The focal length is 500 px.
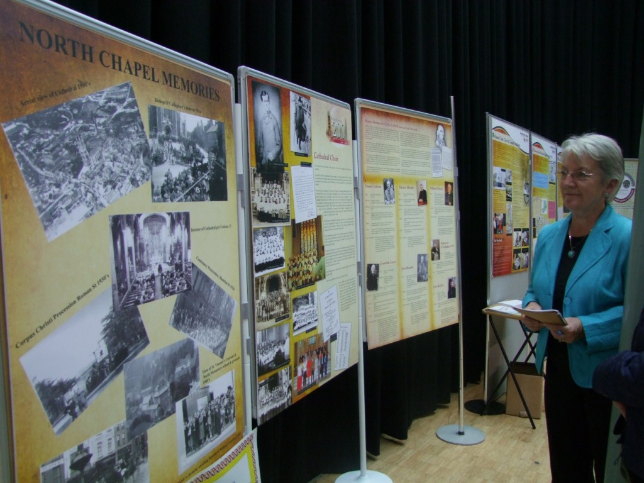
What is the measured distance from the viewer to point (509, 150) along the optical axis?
334cm

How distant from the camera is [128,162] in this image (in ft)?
3.70

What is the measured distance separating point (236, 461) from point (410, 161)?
5.29 feet

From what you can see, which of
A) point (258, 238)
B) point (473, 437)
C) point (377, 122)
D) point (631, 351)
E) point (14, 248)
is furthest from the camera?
point (473, 437)

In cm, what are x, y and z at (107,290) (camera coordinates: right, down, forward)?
(-46, 11, 108)

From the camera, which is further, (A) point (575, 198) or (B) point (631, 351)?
(A) point (575, 198)

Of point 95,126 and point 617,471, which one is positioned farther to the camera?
point 617,471

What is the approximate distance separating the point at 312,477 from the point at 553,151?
3242mm

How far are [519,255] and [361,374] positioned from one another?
1861 millimetres

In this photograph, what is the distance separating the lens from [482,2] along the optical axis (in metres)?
4.05

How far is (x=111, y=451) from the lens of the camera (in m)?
1.10

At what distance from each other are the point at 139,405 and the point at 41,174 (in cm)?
56

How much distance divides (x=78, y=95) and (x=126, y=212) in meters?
0.26

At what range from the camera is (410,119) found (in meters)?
2.45

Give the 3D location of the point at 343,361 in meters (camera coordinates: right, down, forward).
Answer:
(0.09, 0.50, 2.09)

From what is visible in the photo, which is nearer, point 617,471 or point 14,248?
point 14,248

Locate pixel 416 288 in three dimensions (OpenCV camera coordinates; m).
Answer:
(0.47, 0.23, 2.50)

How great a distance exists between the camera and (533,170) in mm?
3752

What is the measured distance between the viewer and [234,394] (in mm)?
1474

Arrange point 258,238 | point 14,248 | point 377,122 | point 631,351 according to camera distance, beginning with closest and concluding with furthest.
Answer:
point 14,248 < point 631,351 < point 258,238 < point 377,122

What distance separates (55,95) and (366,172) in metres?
1.43

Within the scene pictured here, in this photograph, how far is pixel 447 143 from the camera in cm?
270

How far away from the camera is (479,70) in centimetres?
402
